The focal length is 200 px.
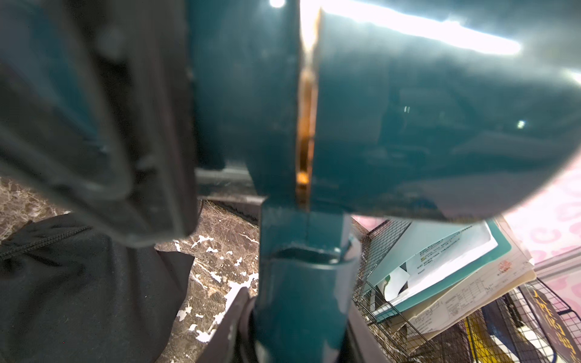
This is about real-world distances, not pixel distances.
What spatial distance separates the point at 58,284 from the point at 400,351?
614 millimetres

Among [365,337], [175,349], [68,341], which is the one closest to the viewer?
[365,337]

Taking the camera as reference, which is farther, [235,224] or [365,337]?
[235,224]

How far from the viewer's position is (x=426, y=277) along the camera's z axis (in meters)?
0.382

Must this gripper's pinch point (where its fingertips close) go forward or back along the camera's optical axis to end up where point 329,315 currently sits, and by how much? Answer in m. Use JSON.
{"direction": "back", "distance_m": 0.036}

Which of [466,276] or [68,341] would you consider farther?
[466,276]

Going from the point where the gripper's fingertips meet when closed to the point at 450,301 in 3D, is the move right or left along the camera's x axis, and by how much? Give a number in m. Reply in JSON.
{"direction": "right", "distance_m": 0.306}

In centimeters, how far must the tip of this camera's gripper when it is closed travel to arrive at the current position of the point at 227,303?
31.0

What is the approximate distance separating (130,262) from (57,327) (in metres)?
0.073

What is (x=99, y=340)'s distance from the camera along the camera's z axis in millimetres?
203

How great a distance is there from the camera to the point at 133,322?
0.222m

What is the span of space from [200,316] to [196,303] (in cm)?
2.0

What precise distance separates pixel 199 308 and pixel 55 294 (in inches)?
6.76

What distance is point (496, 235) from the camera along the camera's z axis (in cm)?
31.9

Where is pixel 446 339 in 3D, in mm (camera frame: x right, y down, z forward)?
(437, 406, 560)

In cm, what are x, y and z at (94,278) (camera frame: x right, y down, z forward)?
(-21.9, 10.2, 22.9)

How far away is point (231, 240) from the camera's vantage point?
0.426m

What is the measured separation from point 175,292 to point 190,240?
0.113 metres

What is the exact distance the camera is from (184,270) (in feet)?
1.101

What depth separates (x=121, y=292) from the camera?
0.227 m

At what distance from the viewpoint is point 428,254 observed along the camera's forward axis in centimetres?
40.6

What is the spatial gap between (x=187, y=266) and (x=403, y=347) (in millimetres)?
502

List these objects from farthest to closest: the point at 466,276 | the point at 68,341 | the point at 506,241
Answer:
the point at 466,276, the point at 506,241, the point at 68,341

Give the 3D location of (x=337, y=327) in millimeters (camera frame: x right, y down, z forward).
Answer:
(15, 42, 63)

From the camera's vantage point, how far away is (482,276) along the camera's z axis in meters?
0.367

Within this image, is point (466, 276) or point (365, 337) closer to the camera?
point (365, 337)

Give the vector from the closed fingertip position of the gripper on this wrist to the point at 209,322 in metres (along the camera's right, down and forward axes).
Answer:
(-0.124, 0.156, 0.224)
